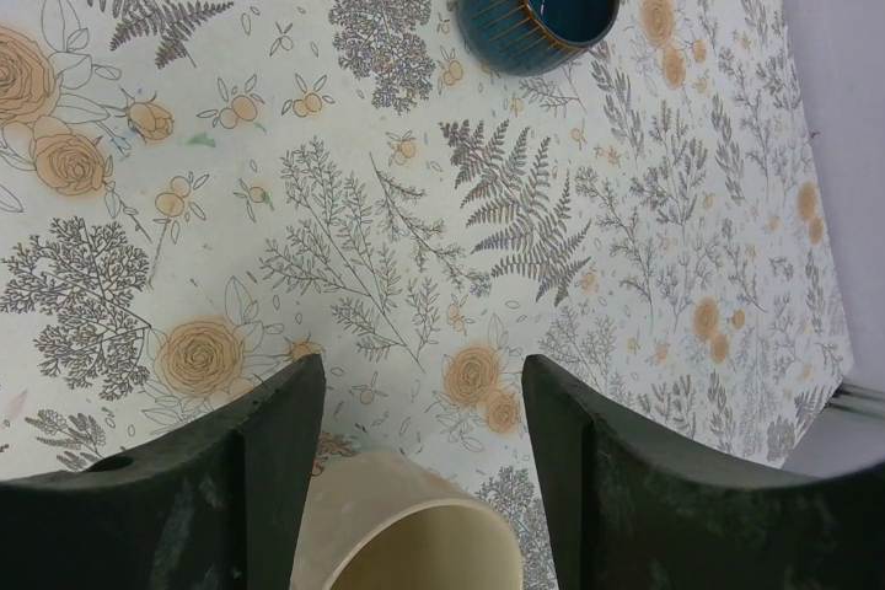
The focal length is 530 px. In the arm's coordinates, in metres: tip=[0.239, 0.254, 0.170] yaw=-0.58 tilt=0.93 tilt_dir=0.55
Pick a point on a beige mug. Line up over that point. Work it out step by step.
Beige mug: at (389, 498)
Going straight down, the gripper lands at: (279, 318)
Offset right in the picture ~ 0.005 m
Offset up in the picture ~ -0.054 m
Picture right, in the arm's axes = (cos(yaw), sin(yaw)) = (cos(-0.58), sin(-0.58)) = (0.836, -0.548)
Picture up, in the arm's axes = (-sin(yaw), cos(yaw)) = (0.548, 0.836)
Move = offset right * picture right + offset up * picture up = 0.005 * (0.836, -0.548) + (-0.054) * (0.548, 0.836) = (-0.025, -0.048) m
Goal = tip + move = (0.239, 0.254) + (-0.025, -0.048) = (0.214, 0.206) m
Distance to move = sqrt((-0.025)**2 + (-0.048)**2) = 0.054 m
Lined up to begin with (within 0.02 m)? 0.054 >= 0.02, so no
